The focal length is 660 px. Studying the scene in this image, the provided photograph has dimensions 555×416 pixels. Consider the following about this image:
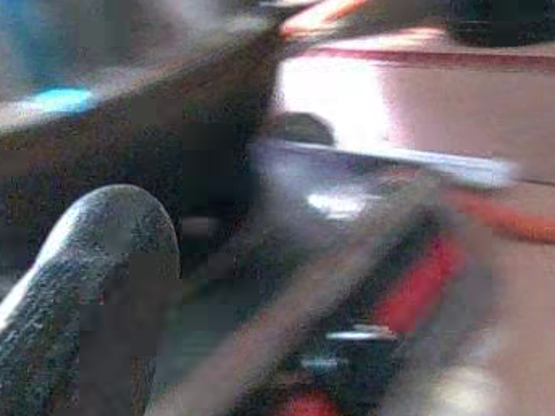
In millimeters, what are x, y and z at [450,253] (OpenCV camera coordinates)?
(86, 23, 312)

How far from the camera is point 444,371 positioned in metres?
0.291

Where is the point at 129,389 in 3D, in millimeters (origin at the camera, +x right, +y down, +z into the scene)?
(-18, 23, 83)

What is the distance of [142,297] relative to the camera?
0.289 feet

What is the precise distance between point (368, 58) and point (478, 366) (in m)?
0.324

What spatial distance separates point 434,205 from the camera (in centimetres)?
31.1

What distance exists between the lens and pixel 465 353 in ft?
1.017

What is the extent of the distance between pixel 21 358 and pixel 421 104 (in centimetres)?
50.2

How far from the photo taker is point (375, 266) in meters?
0.272

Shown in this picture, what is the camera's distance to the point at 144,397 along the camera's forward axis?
9.1cm

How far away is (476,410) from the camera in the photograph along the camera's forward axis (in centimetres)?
27.9

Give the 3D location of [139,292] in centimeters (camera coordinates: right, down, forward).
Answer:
(-1.8, 1.1, 8.6)

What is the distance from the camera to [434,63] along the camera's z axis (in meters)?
0.516

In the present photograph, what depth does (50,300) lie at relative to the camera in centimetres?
7.1
